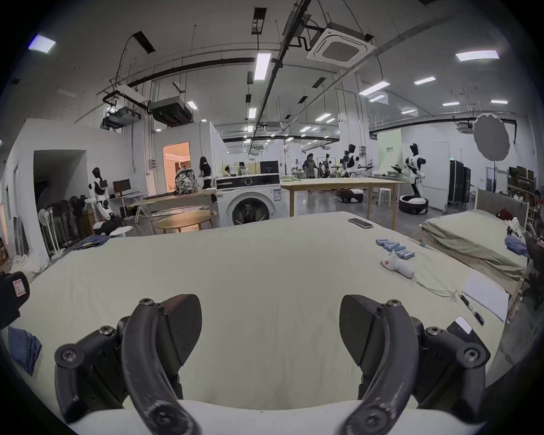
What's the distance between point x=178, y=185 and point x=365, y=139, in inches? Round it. The distance from point x=178, y=185 to point x=365, y=139 is 273 inches.
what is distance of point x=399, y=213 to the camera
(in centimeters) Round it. Point x=399, y=213 is at a depth of 304 centimeters.
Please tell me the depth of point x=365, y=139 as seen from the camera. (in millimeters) From the lens, point x=365, y=139 is about 5642 millimeters away.
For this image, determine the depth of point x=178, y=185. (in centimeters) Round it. Looking through the camera, point x=178, y=185 is about 154 centimeters away.
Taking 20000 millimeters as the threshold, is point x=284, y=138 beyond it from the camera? nope
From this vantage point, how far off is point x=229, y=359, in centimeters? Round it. Seen from the camera, point x=229, y=359 lies at a depth of 23 centimeters.
